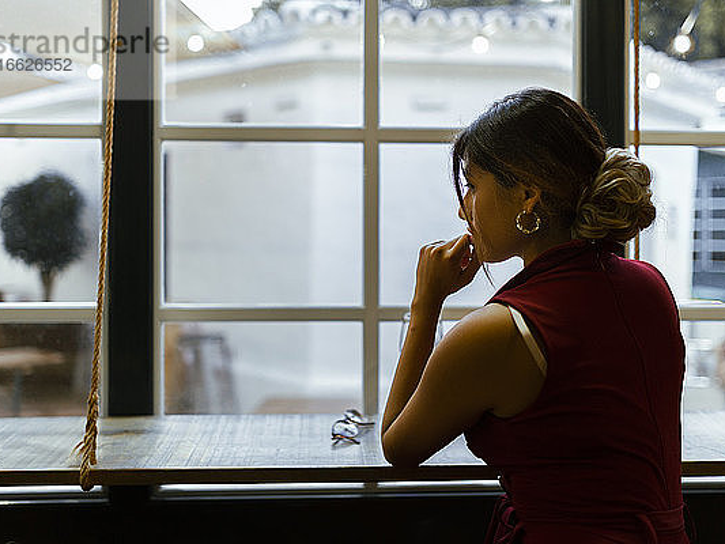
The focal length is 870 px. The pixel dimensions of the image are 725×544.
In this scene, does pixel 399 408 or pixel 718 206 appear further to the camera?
pixel 718 206

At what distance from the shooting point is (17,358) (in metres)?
2.12

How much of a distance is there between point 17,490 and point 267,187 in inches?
36.6

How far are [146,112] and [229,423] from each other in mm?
766

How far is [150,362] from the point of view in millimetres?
2094

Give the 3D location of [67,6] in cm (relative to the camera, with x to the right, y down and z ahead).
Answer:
(-72, -65, 212)

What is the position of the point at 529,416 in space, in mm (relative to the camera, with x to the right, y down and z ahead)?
(244, 211, 1258)

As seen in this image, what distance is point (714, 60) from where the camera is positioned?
7.11ft

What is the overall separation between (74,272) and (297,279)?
541mm

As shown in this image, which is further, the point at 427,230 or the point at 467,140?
the point at 427,230

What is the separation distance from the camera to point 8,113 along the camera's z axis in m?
2.12

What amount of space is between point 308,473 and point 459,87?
3.55ft

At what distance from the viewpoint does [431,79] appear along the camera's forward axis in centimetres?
217

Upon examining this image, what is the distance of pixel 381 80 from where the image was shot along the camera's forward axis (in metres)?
2.17

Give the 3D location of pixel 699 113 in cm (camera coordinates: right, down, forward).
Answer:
(85, -40, 218)

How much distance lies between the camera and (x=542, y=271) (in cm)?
132

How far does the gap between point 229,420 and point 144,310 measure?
0.35m

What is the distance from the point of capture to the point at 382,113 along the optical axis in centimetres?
217

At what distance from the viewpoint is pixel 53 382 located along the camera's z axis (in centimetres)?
213

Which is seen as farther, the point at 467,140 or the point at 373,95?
the point at 373,95

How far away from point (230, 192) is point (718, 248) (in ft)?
4.07
